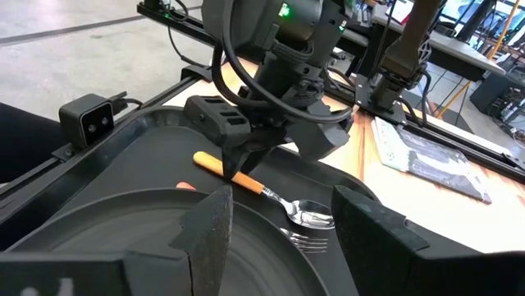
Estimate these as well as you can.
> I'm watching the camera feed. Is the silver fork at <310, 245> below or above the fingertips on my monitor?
The silver fork at <310, 245> appears below the fingertips in the photo.
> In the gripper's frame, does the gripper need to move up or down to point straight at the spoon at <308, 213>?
In the end effector's frame, the vertical direction toward the spoon at <308, 213> is down.
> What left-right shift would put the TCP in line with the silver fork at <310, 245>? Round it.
2 inches to the right, roughly.
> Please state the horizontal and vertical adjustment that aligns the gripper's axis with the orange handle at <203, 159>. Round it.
Move 3 inches to the left and 3 inches down.
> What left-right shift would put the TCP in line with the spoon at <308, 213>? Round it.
2 inches to the right, roughly.
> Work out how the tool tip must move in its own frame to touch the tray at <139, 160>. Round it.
Measured from the fingertips in the gripper's own frame, the tray at <139, 160> lies 6 inches to the left, 3 inches down and 8 inches forward.
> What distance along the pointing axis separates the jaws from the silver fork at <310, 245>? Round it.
About 6 inches along the axis.
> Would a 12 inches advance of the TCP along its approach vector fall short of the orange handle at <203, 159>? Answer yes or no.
No.
